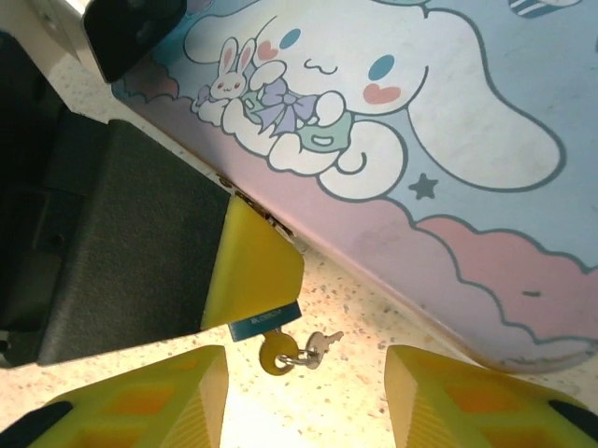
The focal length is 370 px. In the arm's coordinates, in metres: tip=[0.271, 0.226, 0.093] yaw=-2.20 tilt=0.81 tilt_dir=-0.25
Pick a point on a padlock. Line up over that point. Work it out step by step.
Padlock: at (266, 321)
Where the gripper would land: (371, 349)
Offset right in the image ≈ -0.020 m
Offset up in the image ≈ 0.012 m
Image right, in the arm's axes = (cos(yaw), sin(yaw)) = (cos(-2.20), sin(-2.20)) = (-0.589, -0.808)
Image up, in the arm's axes = (-sin(yaw), cos(yaw)) = (0.808, -0.589)
Move = offset right * image right + offset up * image up = -0.020 * (-0.589, -0.808) + 0.012 * (0.808, -0.589) = (0.021, 0.009) m
Goal = tip + move = (0.271, 0.226) + (0.021, 0.009) = (0.292, 0.235) m
Distance to move = sqrt(0.021^2 + 0.009^2) = 0.023 m
Lined up to begin with (within 0.02 m)? 0.023 >= 0.02, so no
